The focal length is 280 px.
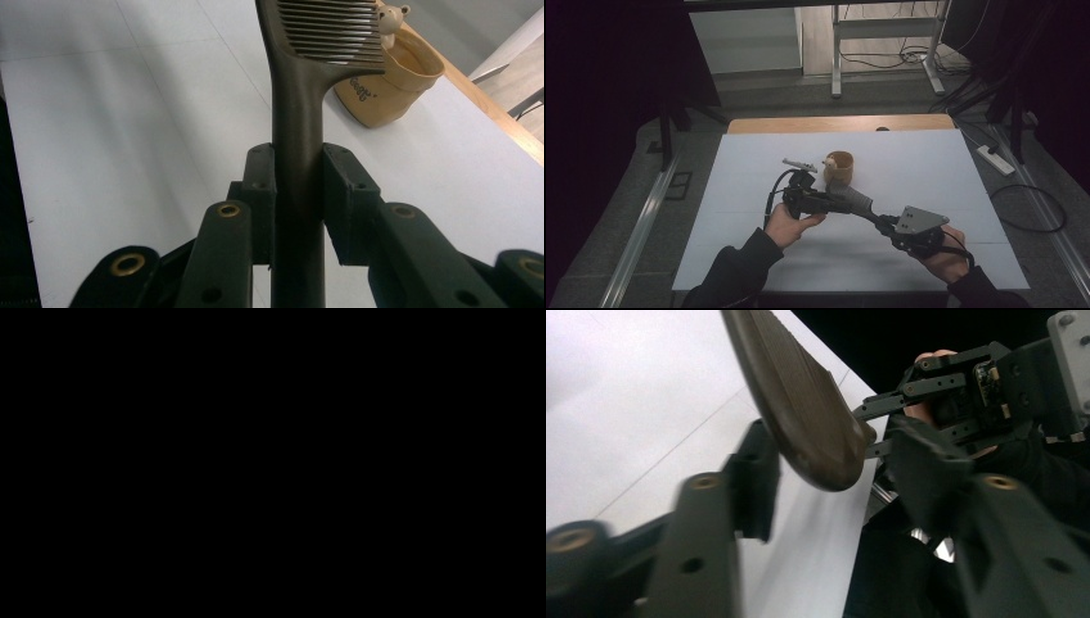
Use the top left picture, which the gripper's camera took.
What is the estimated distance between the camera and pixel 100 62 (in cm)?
25.5

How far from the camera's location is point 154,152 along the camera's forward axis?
8.64 inches

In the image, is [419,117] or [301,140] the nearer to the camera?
[301,140]

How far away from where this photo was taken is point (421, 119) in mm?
337

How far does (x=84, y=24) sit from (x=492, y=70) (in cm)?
210.6

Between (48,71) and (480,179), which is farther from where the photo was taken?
(480,179)

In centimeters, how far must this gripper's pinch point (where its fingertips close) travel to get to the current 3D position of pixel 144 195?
13.4

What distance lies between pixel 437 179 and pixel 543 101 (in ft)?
5.05

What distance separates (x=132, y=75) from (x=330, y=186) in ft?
0.79

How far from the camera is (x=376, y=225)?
6.9 centimetres

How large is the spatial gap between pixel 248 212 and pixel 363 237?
3.2 centimetres

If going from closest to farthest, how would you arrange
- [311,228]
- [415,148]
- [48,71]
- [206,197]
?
[311,228] → [206,197] → [48,71] → [415,148]

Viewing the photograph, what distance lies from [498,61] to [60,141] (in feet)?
6.75

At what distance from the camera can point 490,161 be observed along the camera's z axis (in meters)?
0.33

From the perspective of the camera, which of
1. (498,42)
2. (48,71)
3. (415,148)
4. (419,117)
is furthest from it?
(498,42)

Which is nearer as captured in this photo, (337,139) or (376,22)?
(376,22)

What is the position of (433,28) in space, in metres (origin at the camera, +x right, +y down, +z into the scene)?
(0.880, -0.681, 1.509)

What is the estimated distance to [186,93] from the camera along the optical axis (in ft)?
0.86

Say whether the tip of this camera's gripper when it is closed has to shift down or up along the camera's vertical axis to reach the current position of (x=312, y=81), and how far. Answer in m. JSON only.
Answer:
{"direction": "up", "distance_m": 0.029}

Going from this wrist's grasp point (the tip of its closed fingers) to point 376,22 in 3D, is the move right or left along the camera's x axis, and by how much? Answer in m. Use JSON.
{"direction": "right", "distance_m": 0.028}

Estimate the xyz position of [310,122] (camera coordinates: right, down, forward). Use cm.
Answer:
(1.2, -1.0, 8.6)

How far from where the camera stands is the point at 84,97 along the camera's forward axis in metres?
0.23

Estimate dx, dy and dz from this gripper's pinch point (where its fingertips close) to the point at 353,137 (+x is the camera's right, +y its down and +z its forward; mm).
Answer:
(76, -23, 176)

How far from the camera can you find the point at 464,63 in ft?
4.79

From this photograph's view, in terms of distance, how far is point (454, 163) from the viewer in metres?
0.31

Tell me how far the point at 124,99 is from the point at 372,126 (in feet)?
0.80

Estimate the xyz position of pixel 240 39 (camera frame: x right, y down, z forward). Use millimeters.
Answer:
(-37, -136, 331)
